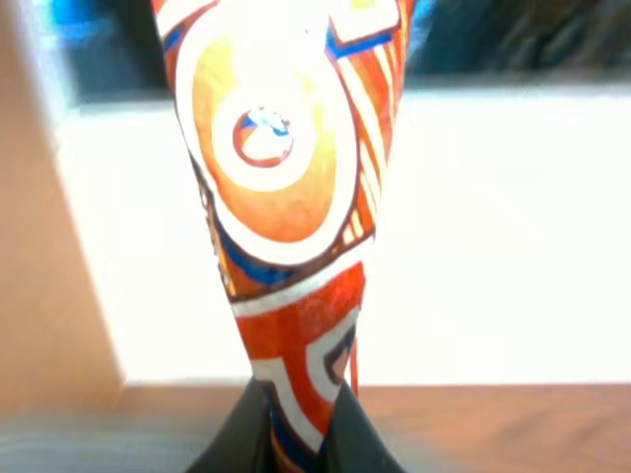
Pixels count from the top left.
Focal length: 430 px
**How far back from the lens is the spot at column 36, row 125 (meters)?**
About 0.466m

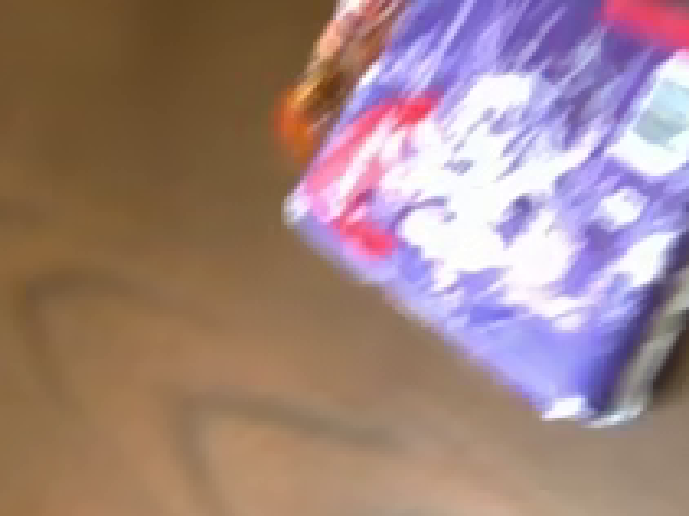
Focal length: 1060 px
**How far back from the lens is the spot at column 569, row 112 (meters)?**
About 0.324m

